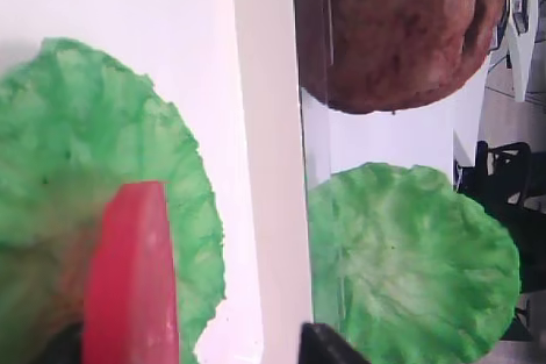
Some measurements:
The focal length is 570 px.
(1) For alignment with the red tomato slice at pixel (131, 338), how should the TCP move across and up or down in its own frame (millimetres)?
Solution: Left 13 millimeters, up 10 millimeters.
